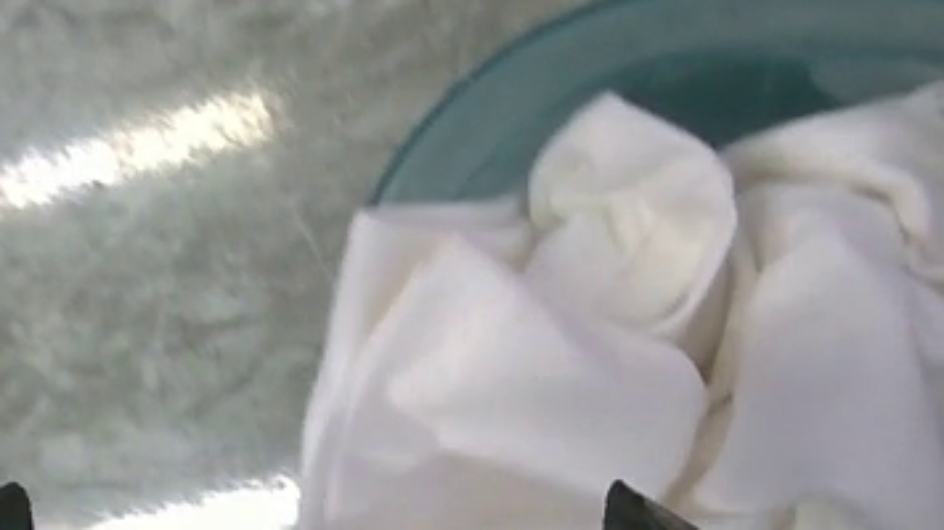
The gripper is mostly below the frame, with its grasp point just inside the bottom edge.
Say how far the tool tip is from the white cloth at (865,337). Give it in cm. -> about 11.1 cm
